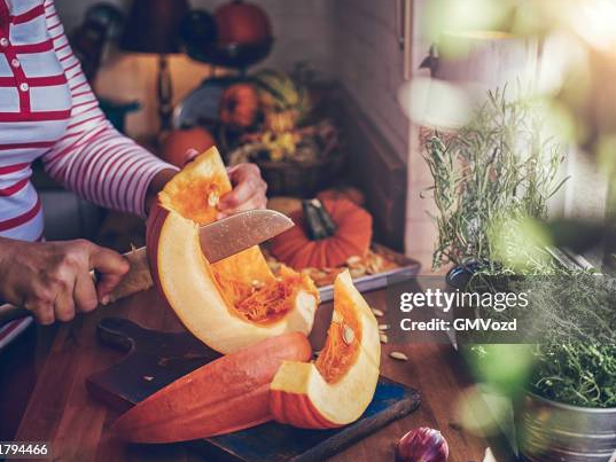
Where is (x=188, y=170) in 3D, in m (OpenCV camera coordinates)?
(-0.19, -0.10, 1.20)

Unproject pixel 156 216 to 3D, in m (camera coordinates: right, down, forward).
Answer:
(-0.22, -0.02, 1.09)

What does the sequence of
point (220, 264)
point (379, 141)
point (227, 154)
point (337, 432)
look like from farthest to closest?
point (227, 154) → point (379, 141) → point (220, 264) → point (337, 432)

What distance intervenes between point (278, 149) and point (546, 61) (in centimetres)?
106

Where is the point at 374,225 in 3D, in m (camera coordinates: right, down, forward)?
(0.18, -0.02, 2.03)

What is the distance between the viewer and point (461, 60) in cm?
131

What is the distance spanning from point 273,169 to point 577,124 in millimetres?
1071

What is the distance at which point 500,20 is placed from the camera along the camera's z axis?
4.90 feet

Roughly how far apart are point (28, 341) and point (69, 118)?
16.7 inches

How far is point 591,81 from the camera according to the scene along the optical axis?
4.07 feet

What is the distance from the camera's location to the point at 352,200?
2158 mm

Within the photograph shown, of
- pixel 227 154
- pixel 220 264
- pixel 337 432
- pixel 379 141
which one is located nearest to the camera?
pixel 337 432

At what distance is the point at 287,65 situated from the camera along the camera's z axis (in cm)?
327

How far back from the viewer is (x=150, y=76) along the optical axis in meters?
3.24

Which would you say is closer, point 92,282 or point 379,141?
point 92,282

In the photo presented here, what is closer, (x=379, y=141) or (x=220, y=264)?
(x=220, y=264)

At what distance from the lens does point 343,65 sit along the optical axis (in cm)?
296

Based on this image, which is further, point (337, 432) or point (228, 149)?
point (228, 149)

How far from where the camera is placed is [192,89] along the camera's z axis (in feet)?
10.0

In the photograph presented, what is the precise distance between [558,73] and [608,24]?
215 millimetres

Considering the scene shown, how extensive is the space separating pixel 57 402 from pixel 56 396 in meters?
0.02

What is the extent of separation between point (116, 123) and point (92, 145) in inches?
41.9

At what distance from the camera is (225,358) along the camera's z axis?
989mm
